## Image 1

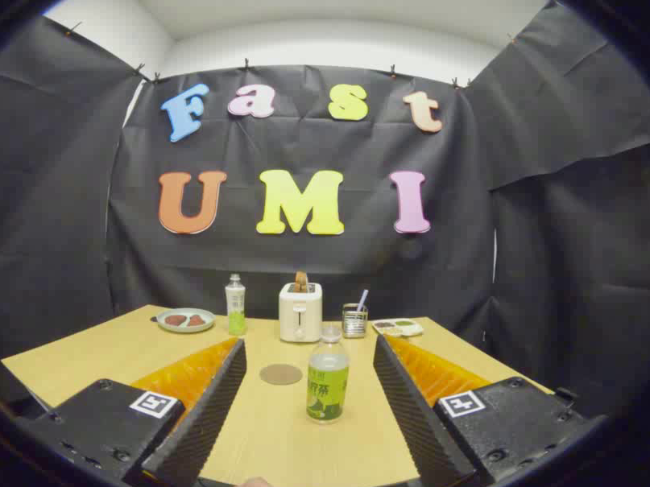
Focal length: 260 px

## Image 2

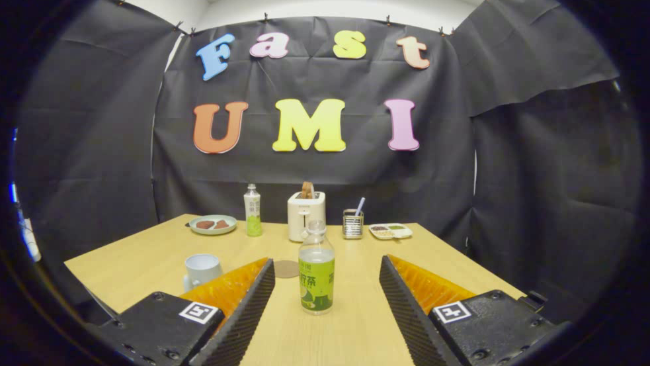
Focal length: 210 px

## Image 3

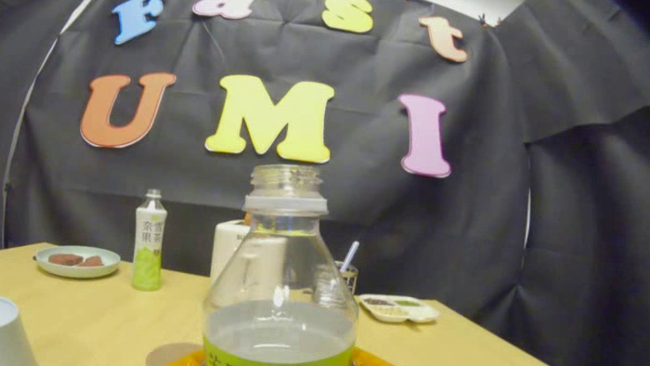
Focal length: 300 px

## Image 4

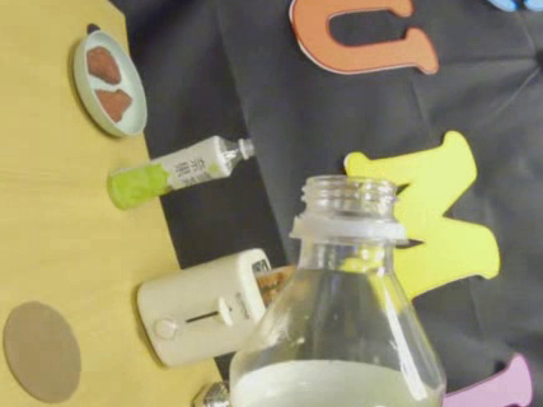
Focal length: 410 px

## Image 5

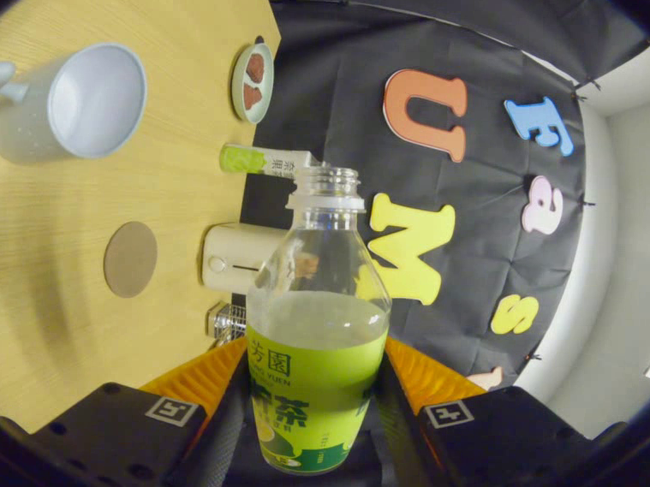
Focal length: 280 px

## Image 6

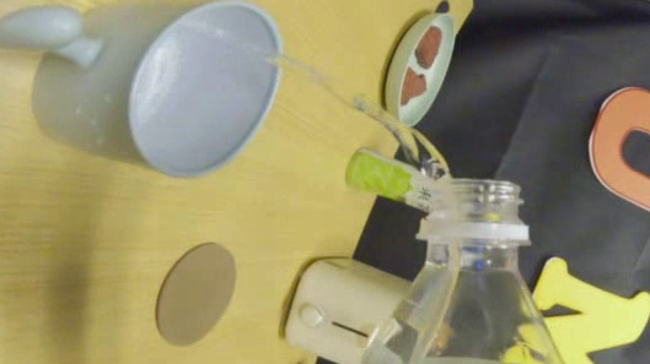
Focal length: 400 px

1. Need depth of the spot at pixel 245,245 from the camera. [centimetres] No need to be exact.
48
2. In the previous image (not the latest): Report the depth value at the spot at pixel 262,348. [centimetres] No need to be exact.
10
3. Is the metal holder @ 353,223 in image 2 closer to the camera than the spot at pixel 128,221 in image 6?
Nope.
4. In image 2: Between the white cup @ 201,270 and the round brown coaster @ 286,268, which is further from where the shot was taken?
round brown coaster
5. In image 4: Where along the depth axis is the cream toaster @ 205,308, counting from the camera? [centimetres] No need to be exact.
52
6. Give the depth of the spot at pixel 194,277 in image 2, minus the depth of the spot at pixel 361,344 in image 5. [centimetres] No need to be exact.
21
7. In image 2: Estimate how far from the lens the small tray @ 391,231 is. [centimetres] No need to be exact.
76
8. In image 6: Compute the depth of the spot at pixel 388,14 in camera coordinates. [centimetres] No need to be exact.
56
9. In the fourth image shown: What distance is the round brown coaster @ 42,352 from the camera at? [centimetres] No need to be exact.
34
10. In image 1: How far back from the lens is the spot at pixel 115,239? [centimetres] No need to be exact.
93
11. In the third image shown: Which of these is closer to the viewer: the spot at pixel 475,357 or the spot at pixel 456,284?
spot at pixel 475,357
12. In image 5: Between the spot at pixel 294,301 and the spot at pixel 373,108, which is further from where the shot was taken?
spot at pixel 373,108
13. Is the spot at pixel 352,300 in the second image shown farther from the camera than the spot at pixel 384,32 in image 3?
Nope.
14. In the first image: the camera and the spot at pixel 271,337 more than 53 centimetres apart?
Yep.
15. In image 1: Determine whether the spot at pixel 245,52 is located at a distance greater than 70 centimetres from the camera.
Yep.
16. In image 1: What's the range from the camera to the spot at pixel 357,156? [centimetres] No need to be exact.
106
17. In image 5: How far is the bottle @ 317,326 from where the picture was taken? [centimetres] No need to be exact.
9
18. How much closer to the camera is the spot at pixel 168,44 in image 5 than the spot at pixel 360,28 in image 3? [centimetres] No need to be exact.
71
